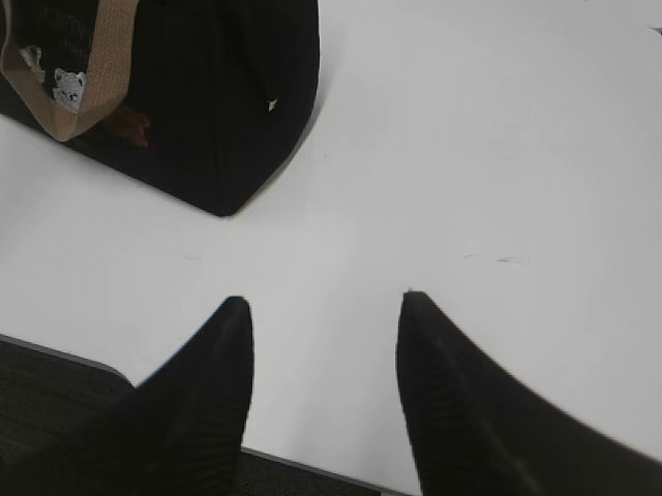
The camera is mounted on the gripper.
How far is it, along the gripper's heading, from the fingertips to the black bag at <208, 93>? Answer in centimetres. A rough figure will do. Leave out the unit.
23
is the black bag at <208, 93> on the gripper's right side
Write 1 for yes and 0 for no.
0
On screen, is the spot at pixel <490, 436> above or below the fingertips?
below
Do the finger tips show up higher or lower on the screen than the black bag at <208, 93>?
lower
